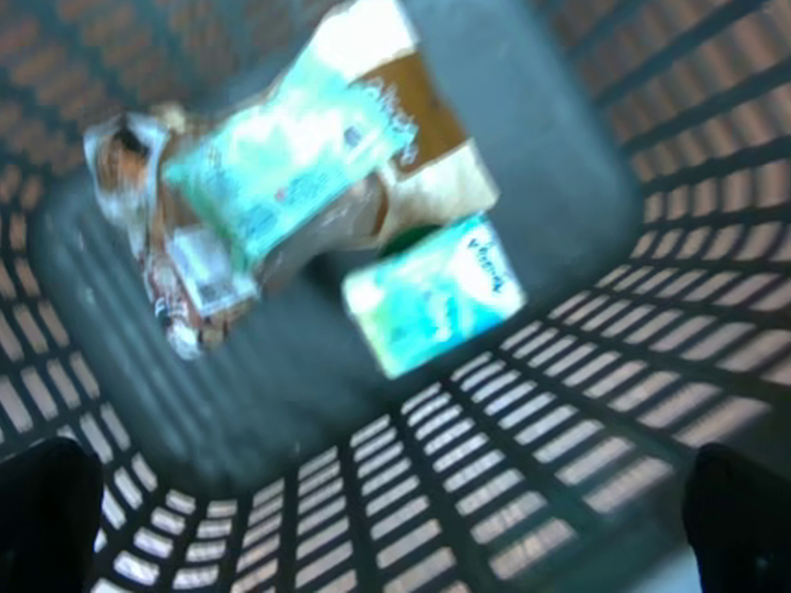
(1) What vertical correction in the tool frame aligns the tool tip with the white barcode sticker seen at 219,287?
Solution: 0.096 m down.
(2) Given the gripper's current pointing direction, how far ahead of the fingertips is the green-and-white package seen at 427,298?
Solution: 0.174 m.
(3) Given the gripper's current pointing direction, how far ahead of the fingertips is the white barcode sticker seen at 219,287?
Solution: 0.239 m.
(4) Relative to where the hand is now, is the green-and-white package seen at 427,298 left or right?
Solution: Right.
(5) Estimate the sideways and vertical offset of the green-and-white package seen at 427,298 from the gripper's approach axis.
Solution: 0.023 m right / 0.066 m down.
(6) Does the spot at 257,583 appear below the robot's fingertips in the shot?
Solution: Yes.
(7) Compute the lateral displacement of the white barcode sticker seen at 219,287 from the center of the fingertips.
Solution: 0.094 m left.
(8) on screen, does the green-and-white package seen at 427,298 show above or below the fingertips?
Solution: Above.
